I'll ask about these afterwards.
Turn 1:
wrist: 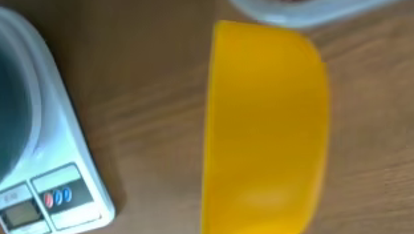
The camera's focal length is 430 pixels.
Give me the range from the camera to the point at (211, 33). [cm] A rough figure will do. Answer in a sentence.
The depth is 31 cm.

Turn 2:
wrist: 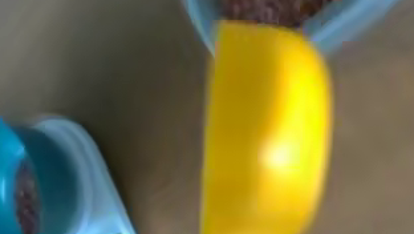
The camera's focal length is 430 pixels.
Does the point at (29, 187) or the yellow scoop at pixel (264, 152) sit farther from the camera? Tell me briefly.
Farther: the point at (29, 187)

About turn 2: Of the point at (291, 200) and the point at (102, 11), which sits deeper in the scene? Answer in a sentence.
The more distant is the point at (102, 11).

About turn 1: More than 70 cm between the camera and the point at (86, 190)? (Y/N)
N.

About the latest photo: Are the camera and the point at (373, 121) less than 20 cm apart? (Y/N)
N.

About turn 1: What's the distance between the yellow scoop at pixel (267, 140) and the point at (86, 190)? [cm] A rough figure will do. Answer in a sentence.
I get 30 cm.

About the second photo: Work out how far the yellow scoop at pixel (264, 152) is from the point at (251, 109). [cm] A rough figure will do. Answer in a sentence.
It comes to 1 cm.

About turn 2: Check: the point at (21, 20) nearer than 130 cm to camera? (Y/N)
Y.

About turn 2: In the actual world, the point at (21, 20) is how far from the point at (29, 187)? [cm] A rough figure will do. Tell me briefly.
Roughly 23 cm.

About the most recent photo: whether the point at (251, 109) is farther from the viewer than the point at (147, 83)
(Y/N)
N.

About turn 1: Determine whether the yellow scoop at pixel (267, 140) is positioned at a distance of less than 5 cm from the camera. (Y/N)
N.

